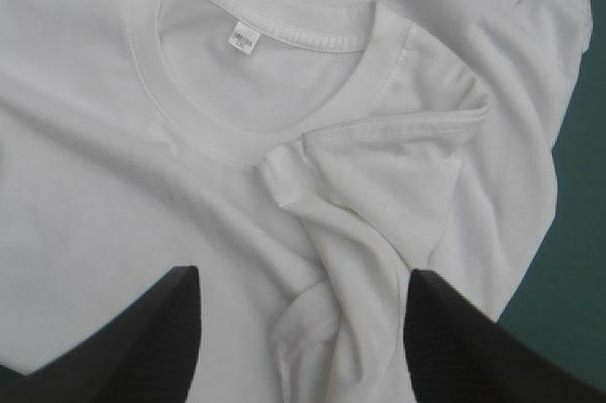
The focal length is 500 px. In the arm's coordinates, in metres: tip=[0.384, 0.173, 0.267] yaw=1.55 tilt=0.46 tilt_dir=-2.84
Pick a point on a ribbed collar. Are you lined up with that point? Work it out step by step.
Ribbed collar: pixel (309, 43)
Spot straight below the gripper: (342, 249)
Offset right in the image ≈ -0.024 m
Offset up in the image ≈ 0.125 m
Image right, in the arm's axes = (cos(yaw), sin(yaw)) = (cos(1.55), sin(1.55)) = (0.021, 1.000)
Image up, in the arm's axes = (-sin(yaw), cos(yaw)) = (-1.000, 0.021)
Move = offset right * image right + offset up * image up = -0.024 * (0.021, 1.000) + 0.125 * (-1.000, 0.021) = (-0.126, -0.021) m
Target = tip + move = (0.384, 0.173) + (-0.126, -0.021) = (0.258, 0.152) m
Length of the move = sqrt((-0.126)^2 + (-0.021)^2) = 0.128 m
Lined up (within 0.02 m)? 0.128 >= 0.02, so no
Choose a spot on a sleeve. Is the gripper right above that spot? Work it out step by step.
Sleeve: pixel (380, 134)
Spot straight below the gripper: (342, 249)
Offset right in the image ≈ 0.020 m
Offset up in the image ≈ 0.063 m
Image right, in the arm's axes = (cos(yaw), sin(yaw)) = (cos(1.55), sin(1.55)) = (0.021, 1.000)
Image up, in the arm's axes = (-sin(yaw), cos(yaw)) = (-1.000, 0.021)
Move = offset right * image right + offset up * image up = 0.020 * (0.021, 1.000) + 0.063 * (-1.000, 0.021) = (-0.063, 0.021) m
Target = tip + move = (0.384, 0.173) + (-0.063, 0.021) = (0.321, 0.194) m
Length of the move = sqrt((-0.063)^2 + 0.021^2) = 0.066 m
Lined up (within 0.02 m)? 0.066 >= 0.02, so no
